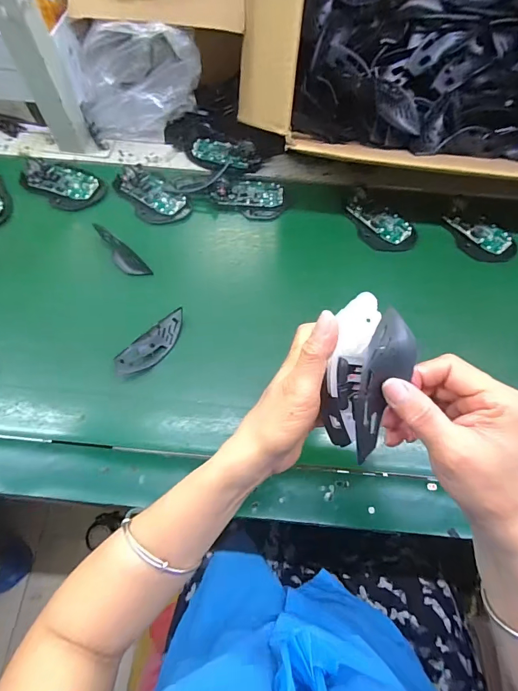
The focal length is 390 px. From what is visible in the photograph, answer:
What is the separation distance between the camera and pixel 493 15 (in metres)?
0.492

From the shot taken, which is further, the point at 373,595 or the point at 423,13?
the point at 373,595

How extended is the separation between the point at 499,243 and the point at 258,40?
39.4cm

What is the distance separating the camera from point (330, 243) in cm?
53.8

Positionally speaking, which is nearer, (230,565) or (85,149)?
(230,565)

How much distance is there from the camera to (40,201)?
20.67 inches

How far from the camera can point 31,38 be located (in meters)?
0.438

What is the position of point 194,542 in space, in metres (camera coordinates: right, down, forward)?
(-0.048, 0.147, 0.290)

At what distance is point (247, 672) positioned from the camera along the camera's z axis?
0.955 ft

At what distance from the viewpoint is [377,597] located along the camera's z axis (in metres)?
0.545

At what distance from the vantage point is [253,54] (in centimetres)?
48.4

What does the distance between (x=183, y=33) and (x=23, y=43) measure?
18.4cm

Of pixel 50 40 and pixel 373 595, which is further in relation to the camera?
pixel 373 595

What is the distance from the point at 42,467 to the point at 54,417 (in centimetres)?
5.2

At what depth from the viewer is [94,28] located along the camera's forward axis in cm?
49.4

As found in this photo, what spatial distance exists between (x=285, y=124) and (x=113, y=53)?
28.3cm

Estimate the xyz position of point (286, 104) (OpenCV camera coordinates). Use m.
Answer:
(0.029, -0.259, 0.419)

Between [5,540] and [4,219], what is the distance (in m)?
0.796

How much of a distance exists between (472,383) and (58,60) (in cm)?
59.6

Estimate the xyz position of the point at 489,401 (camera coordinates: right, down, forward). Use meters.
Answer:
(0.136, 0.033, 0.231)

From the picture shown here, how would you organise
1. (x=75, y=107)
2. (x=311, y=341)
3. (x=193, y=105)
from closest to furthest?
(x=311, y=341)
(x=75, y=107)
(x=193, y=105)

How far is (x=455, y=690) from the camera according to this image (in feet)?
1.553

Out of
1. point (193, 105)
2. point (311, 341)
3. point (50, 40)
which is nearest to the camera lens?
point (311, 341)
